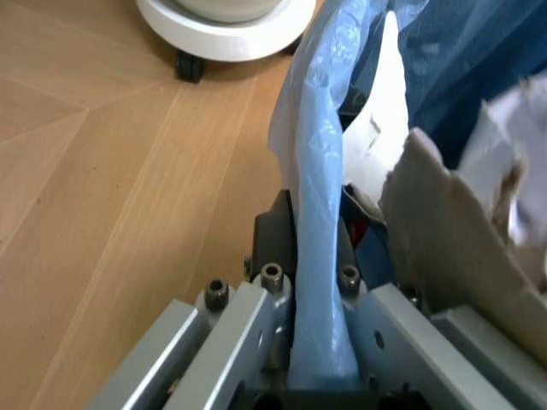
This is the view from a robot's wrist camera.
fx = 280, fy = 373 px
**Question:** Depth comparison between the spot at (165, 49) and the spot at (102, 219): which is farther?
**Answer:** The spot at (165, 49)

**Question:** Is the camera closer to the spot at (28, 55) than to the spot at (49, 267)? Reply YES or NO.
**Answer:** NO

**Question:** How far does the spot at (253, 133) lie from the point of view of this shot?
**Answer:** Approximately 21.7 in

